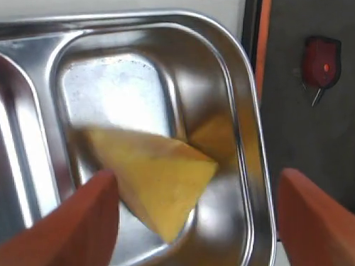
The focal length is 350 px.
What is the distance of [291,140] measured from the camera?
0.865 ft

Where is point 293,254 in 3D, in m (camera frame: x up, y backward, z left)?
(-0.036, -0.106, -0.035)

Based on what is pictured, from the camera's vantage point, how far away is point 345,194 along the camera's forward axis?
300mm

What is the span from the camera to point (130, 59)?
19.8 cm

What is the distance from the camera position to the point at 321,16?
0.896 ft

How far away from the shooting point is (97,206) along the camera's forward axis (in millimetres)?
100

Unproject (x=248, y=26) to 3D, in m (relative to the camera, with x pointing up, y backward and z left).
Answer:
(0.076, -0.241, -0.051)

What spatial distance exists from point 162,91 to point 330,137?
0.515 feet

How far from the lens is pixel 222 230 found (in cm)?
20.8

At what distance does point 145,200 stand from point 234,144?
0.055m

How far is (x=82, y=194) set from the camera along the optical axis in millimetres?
100

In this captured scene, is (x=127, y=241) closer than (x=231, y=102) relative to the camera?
No

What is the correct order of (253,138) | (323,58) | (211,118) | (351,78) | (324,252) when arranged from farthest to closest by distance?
(351,78) > (323,58) > (211,118) > (253,138) > (324,252)

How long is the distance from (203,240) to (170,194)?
49 mm

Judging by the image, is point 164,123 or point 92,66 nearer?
point 92,66

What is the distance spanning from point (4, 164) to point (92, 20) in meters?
0.087

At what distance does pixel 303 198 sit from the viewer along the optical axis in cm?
9.5

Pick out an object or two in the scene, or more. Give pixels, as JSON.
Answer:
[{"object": "cheese", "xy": [156, 176]}]
